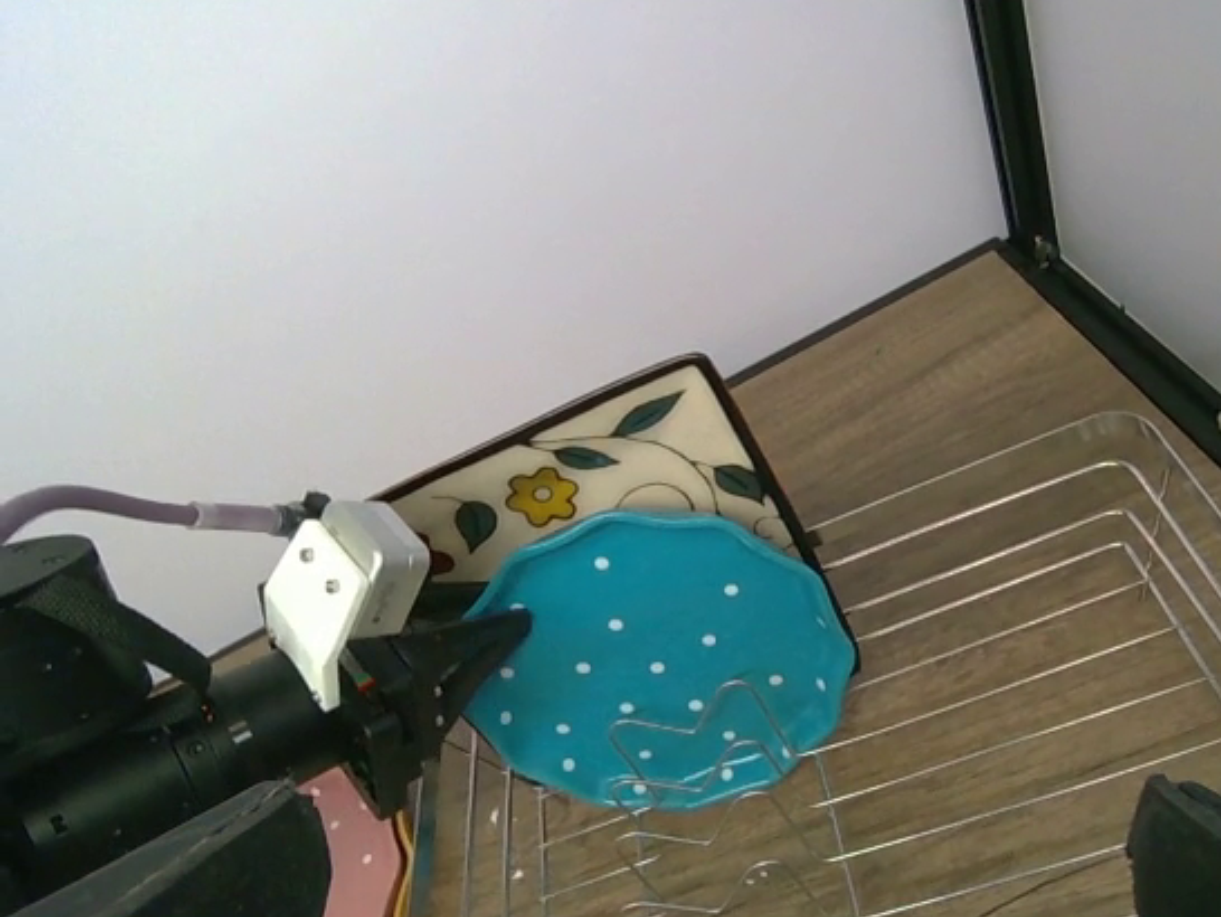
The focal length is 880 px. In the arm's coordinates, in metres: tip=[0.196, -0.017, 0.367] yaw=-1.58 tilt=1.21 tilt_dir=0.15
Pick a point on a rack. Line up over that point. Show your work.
Rack: at (1076, 631)
Going straight down, the gripper lands: below the image
Error right in the image ≈ 0.059 m
Error up in the image ≈ 0.241 m
Image right, in the arm's axes = (cos(yaw), sin(yaw)) = (cos(-1.58), sin(-1.58)) = (-0.009, -1.000)
Image up, in the arm's axes = (-sin(yaw), cos(yaw)) = (1.000, -0.009)
Move = error right × image right + error up × image up = 0.059 × (-0.009, -1.000) + 0.241 × (1.000, -0.009) = (0.240, -0.061) m
Target = tip + move = (0.196, -0.017) + (0.240, -0.061) = (0.436, -0.078) m
Distance to move = √(0.240² + (-0.061)²) = 0.248 m
Already lined up (within 0.02 m)? 0.248 ≥ 0.02, so no
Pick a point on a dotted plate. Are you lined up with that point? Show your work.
Dotted plate: at (658, 609)
Going straight down, the gripper lands: below the image
Error right in the image ≈ -0.129 m
Error up in the image ≈ 0.220 m
Image right, in the arm's axes = (cos(yaw), sin(yaw)) = (cos(-1.58), sin(-1.58)) = (-0.009, -1.000)
Image up, in the arm's axes = (-sin(yaw), cos(yaw)) = (1.000, -0.009)
Move = error right × image right + error up × image up = -0.129 × (-0.009, -1.000) + 0.220 × (1.000, -0.009) = (0.221, 0.127) m
Target = tip + move = (0.196, -0.017) + (0.221, 0.127) = (0.417, 0.110) m
Distance to move = √(0.221² + 0.127²) = 0.255 m
Lined up (within 0.02 m)? 0.255 ≥ 0.02, so no
